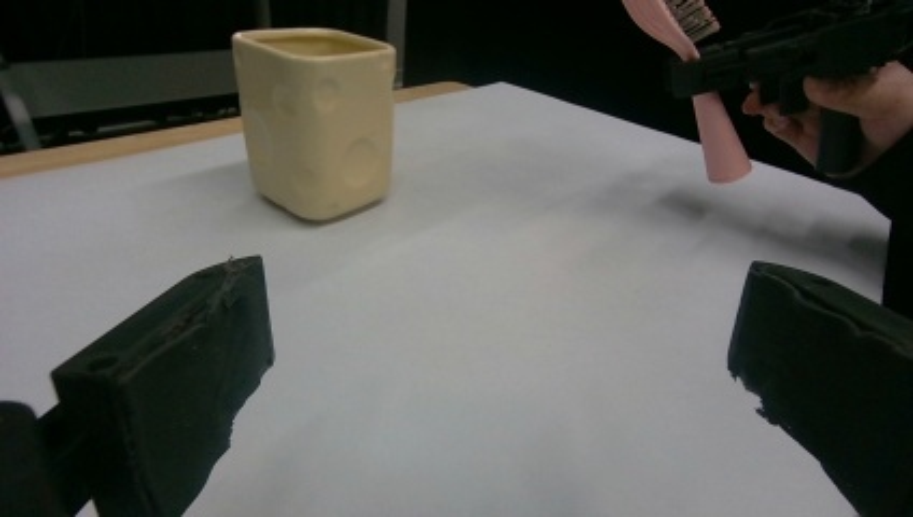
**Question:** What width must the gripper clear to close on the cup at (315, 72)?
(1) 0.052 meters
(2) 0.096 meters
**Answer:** (2)

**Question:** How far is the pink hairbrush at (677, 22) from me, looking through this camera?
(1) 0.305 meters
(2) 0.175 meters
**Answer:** (1)

